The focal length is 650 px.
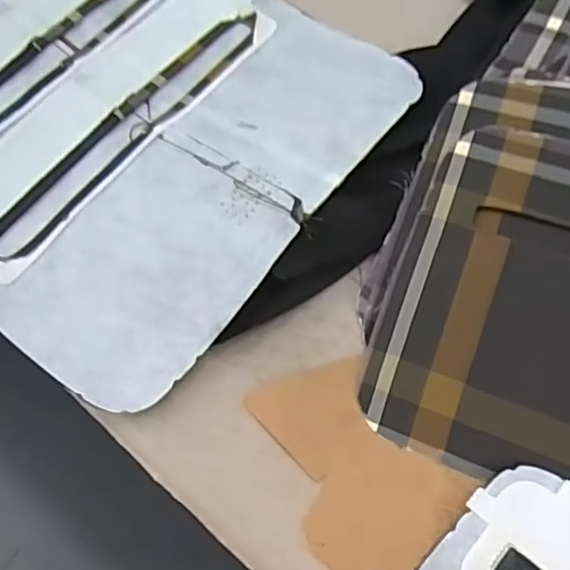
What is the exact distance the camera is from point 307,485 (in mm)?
227

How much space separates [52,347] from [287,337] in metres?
0.089

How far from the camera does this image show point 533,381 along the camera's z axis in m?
0.236

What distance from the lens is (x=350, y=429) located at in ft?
0.775

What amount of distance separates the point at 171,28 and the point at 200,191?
96 millimetres

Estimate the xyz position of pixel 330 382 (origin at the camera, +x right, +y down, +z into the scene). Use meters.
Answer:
(0.017, 0.037, 0.244)

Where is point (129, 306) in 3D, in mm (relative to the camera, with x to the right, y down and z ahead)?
(-58, 8, 241)

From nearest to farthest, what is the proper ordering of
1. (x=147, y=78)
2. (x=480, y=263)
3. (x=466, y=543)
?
1. (x=466, y=543)
2. (x=480, y=263)
3. (x=147, y=78)

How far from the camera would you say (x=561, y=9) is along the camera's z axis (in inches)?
10.77

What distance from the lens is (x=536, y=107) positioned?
0.256 metres

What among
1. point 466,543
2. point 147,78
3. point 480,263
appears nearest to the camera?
point 466,543

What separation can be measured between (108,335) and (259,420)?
0.065 metres

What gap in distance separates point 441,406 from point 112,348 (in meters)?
0.123

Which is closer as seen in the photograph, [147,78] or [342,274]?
[342,274]

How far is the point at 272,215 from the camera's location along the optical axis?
0.808ft

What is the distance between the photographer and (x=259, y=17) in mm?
308

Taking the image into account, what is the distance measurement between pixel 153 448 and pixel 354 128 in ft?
0.487

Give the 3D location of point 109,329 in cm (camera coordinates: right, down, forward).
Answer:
(-6.6, 1.7, 24.0)

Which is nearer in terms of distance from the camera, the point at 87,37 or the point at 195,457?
the point at 195,457

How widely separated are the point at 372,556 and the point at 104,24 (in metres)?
0.256

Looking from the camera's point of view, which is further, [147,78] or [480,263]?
[147,78]

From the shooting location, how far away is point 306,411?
23.9 centimetres

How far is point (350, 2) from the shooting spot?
1.042 ft
